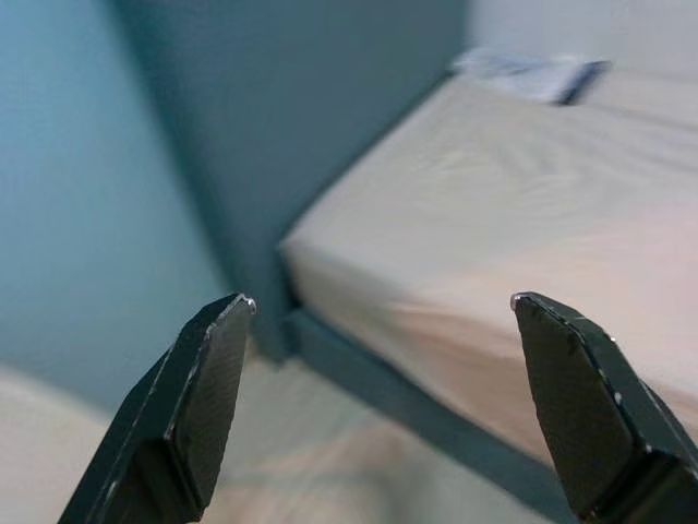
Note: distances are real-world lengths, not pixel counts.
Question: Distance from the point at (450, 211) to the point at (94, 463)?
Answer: 29.1 inches

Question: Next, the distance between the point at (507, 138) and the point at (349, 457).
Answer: 27.0 inches

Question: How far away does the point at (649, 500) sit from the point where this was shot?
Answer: 2.6 inches

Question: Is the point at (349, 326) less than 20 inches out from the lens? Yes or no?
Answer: No

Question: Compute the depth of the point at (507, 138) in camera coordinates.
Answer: 34.2 inches

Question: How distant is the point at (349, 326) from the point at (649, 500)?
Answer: 28.1 inches

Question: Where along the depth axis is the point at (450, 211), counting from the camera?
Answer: 30.1 inches

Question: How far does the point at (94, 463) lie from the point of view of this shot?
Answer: 2.5 inches

